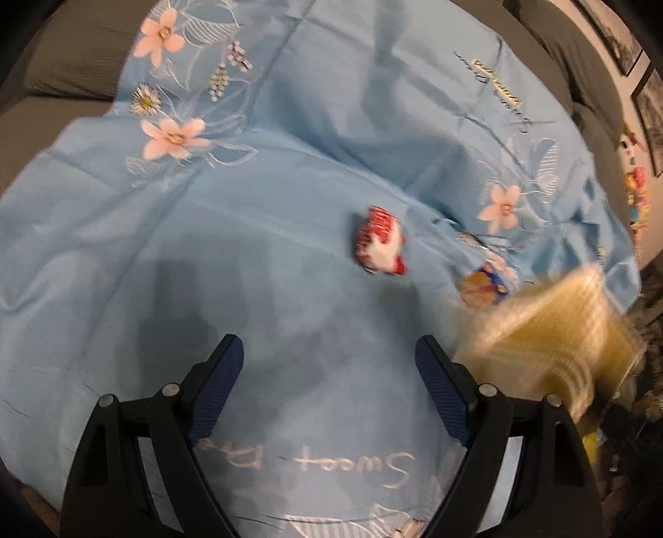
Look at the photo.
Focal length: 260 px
Query: Give the depth of the spot at pixel [533, 161] relative to the camera.
(1) 51 inches (2) 11 inches (3) 24 inches (4) 107 inches
Result: (2) 11 inches
Query: Is the spot at pixel [281, 273] or the spot at pixel [426, 223] the nearer one?
(1) the spot at pixel [426, 223] (2) the spot at pixel [281, 273]
Result: (2) the spot at pixel [281, 273]
Query: What depth does the camera see the spot at pixel [356, 426] at?
(1) 6 inches (2) 10 inches (3) 18 inches (4) 4 inches
Result: (1) 6 inches
Query: Now find how far the spot at pixel [356, 426] is from the spot at pixel [175, 305].
(1) 6 inches (2) 3 inches (3) 1 inch
Result: (1) 6 inches
Query: Tell which is farther away: the spot at pixel [245, 365] or the spot at pixel [503, 190].
(1) the spot at pixel [245, 365] (2) the spot at pixel [503, 190]
Result: (2) the spot at pixel [503, 190]
